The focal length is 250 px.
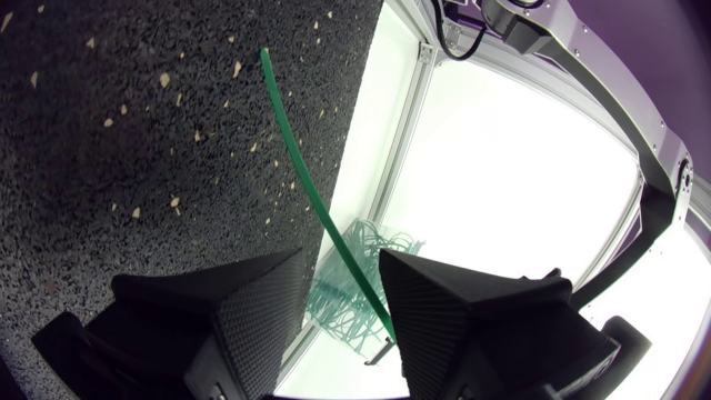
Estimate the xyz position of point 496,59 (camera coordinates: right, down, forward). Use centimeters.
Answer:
(33.4, -28.4, 43.4)

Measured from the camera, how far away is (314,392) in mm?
443

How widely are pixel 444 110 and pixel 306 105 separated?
1.619 ft

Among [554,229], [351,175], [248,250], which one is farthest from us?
[554,229]

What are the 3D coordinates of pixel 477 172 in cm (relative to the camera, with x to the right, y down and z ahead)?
(33.7, -3.8, 58.4)

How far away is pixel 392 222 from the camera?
0.74 metres

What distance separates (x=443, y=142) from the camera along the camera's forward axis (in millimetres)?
596

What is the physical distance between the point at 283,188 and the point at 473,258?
0.67 metres

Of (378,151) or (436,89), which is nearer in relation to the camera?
(378,151)

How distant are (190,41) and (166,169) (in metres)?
0.06

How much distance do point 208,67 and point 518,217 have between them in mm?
728

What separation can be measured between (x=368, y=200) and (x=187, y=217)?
529mm

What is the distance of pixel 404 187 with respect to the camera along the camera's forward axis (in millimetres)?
683

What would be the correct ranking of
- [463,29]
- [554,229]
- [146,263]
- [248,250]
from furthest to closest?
[554,229] > [463,29] > [248,250] > [146,263]

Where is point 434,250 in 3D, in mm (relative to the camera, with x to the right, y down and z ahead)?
(270, 190, 712)

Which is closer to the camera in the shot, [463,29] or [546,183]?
[463,29]

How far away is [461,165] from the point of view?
1.952 ft

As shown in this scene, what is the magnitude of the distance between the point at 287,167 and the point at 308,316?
14.61 inches

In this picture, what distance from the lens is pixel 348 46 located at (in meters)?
0.19

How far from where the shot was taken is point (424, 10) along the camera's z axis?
26.7 cm

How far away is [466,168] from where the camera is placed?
1.945 ft

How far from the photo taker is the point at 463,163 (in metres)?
0.59

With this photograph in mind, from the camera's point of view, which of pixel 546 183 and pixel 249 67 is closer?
pixel 249 67
